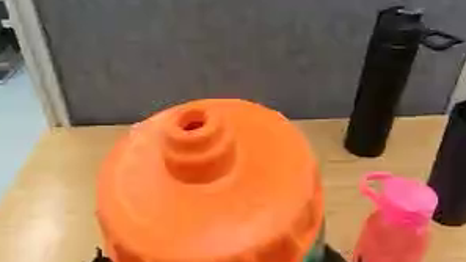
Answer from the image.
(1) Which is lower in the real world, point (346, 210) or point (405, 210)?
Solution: Point (346, 210) is lower.
